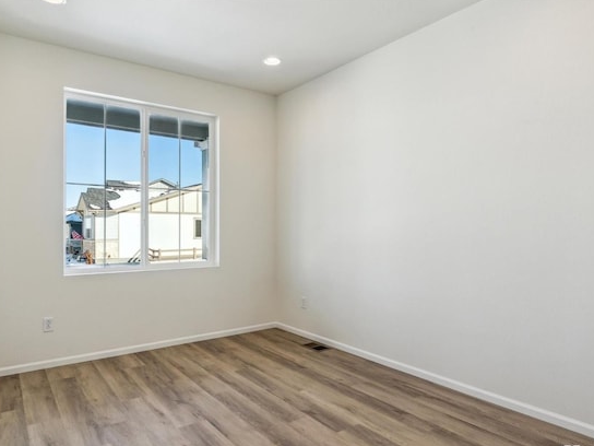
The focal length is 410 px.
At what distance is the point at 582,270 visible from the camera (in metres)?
2.39

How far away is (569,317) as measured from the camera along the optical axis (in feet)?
8.03

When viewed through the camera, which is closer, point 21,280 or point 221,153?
point 21,280

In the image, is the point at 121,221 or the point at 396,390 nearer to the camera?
the point at 396,390

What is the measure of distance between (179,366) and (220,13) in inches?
110

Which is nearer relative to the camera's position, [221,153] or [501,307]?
[501,307]

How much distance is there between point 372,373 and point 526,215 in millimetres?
1666

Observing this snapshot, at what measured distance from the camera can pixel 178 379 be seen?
10.4 ft

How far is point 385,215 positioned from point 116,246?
250 centimetres

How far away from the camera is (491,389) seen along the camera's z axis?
2.81 meters

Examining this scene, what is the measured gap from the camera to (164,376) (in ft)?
10.6

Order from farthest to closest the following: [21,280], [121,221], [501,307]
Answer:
[121,221] > [21,280] > [501,307]

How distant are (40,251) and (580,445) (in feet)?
12.9

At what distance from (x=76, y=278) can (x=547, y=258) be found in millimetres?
3581

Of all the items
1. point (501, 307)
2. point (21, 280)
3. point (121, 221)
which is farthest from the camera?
point (121, 221)

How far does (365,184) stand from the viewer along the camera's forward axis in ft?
12.3

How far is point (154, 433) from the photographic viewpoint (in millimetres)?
2340

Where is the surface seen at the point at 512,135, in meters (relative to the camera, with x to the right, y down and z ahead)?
(1.38, -0.56, 2.71)

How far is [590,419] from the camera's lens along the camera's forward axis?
2.37m

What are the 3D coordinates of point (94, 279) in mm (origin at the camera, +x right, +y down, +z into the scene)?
(-1811, 502, 3641)

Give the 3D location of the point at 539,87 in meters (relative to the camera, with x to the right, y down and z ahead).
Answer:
(1.48, -0.82, 2.58)

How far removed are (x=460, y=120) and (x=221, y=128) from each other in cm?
246

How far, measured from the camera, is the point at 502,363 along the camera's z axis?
2.75 metres
